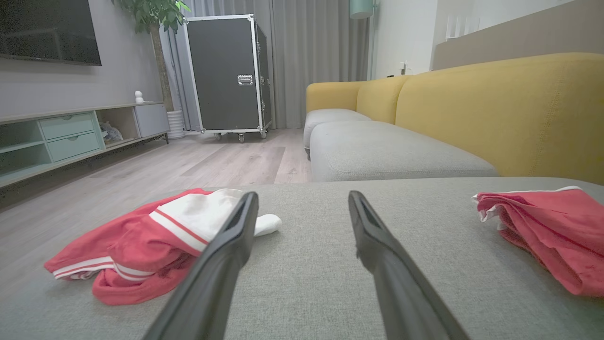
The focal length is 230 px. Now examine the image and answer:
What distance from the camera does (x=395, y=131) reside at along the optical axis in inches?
45.60

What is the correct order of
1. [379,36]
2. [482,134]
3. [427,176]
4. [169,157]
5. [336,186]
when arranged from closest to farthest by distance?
[336,186] < [427,176] < [482,134] < [169,157] < [379,36]

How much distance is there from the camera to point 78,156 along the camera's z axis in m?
1.64

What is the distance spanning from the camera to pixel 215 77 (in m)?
2.47

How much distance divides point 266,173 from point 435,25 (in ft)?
5.46

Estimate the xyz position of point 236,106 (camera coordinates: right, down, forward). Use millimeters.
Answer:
(-739, -837, 2588)

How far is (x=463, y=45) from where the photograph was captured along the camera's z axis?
1.41 metres

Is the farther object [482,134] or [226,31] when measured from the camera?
[226,31]

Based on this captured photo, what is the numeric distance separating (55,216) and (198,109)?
1.74 m

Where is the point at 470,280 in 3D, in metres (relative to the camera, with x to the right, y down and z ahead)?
(0.178, 0.106, 0.236)

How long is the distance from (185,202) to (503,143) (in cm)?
96.5

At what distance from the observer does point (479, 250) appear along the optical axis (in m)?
0.28

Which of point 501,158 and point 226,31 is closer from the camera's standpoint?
point 501,158

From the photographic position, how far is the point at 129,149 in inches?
101.35

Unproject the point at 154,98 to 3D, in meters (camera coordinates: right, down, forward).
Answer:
(-1.954, -1.084, 3.000)

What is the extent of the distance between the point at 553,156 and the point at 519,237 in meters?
0.61

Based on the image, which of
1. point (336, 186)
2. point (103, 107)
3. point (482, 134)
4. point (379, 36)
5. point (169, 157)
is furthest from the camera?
point (379, 36)

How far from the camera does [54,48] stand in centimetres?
167.1

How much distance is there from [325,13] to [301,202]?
12.230 ft

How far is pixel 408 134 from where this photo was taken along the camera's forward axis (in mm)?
1122

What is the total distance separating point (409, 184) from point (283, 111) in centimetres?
343.2

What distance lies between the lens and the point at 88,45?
1.97m

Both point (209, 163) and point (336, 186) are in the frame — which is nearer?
point (336, 186)
